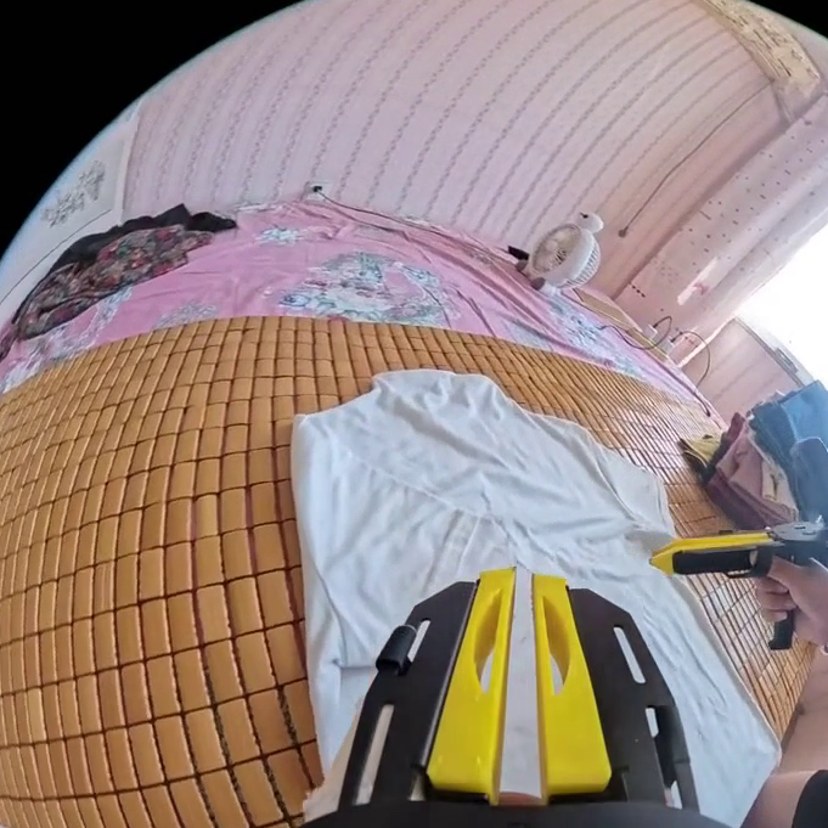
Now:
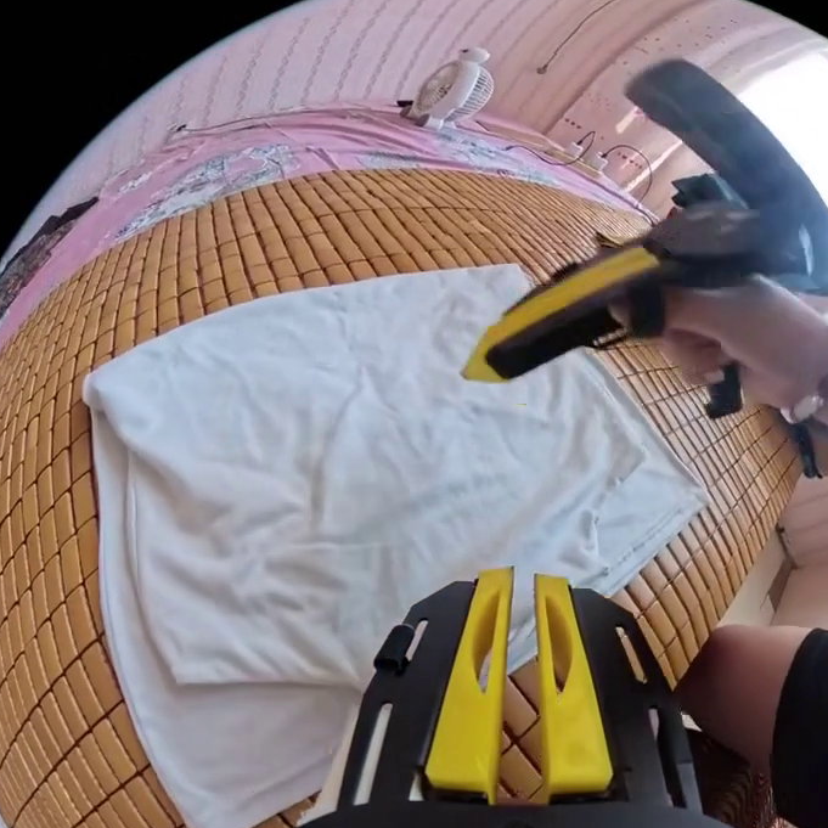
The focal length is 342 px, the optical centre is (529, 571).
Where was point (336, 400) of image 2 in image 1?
hidden
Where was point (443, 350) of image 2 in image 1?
[618, 575]
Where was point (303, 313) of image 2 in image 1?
[522, 518]
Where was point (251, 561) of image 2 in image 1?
[521, 739]
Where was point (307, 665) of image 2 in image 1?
hidden
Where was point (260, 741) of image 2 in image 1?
out of view
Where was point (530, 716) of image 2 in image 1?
out of view
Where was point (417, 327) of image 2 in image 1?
[599, 551]
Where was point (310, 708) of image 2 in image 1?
out of view
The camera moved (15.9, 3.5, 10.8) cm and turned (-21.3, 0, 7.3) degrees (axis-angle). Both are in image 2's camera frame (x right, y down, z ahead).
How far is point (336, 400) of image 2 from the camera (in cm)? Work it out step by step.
Same point in image 1: hidden, so can't triangulate
Depth by eye ≈ 19.3 cm
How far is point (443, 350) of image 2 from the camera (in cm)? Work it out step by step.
Same point in image 1: (618, 575)
Lens distortion: too large to triangulate
Depth by eye ≈ 23.8 cm
